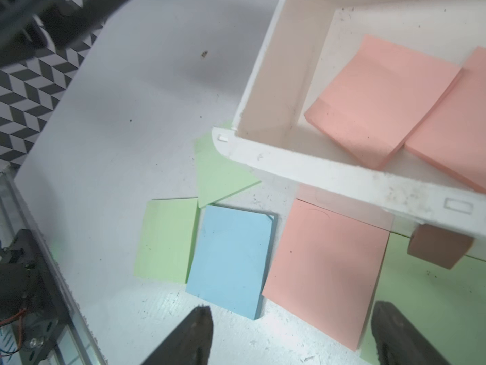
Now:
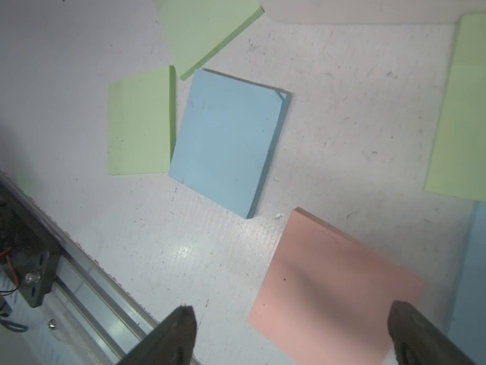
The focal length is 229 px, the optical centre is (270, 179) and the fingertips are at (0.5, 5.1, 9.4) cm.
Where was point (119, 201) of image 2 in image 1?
[131, 290]
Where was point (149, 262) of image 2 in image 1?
[141, 355]
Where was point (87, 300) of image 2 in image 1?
out of view
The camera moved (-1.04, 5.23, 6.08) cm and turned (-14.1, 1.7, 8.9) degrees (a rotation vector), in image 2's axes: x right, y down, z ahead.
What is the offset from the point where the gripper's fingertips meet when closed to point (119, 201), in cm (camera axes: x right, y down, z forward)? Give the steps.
Match in image 1: (131, 290)
Lens distortion: small, but non-square pixels can throw off triangulation
Estimated depth ≈ 20.3 cm
Right of the camera = (x - centre x) * depth / focal length = (119 - 270) * 20.3 / 229 = -13.4 cm
Down from the camera = (y - centre y) * depth / focal length = (201 - 179) * 20.3 / 229 = 2.0 cm
From the fingertips = (right, down, depth) - fingertips = (-13.4, 2.0, 20.3) - (0.5, 5.1, 9.4) = (-13.9, -3.1, 10.9) cm
Between the fingers? no
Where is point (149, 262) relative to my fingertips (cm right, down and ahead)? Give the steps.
Match in image 1: (141, 355)
Lens distortion: small, but non-square pixels can throw off triangulation
Estimated depth ≈ 18.7 cm
Right of the camera ≈ -10.0 cm
Down from the camera ≈ 6.4 cm
From the fingertips = (right, down, depth) - fingertips = (-10.0, 6.4, 18.7) - (0.5, 5.1, 9.4) = (-10.5, 1.3, 9.3) cm
Between the fingers? no
